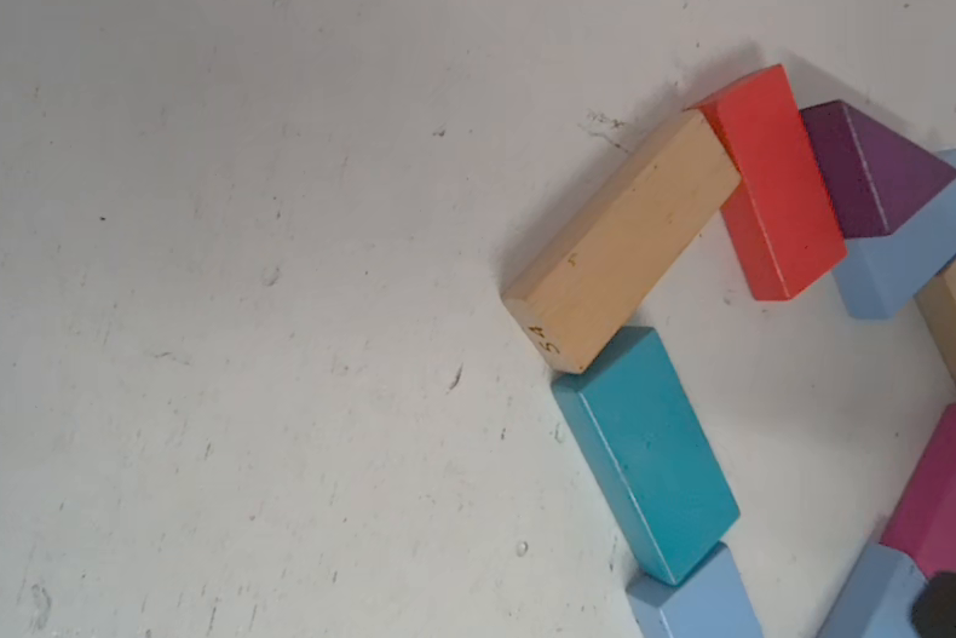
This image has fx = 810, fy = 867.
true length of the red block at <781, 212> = 6.3 centimetres.
